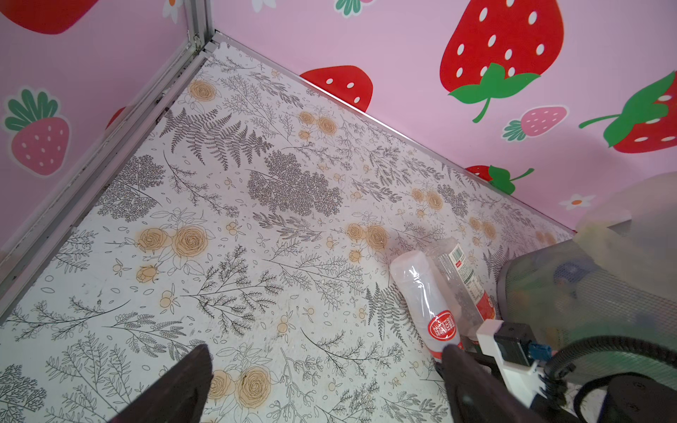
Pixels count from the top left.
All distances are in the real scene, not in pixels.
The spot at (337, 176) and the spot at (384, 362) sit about 28.4 cm from each other.
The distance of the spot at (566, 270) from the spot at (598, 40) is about 32.4 cm.
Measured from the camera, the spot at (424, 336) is 34.9 cm away.
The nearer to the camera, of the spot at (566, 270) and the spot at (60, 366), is the spot at (60, 366).
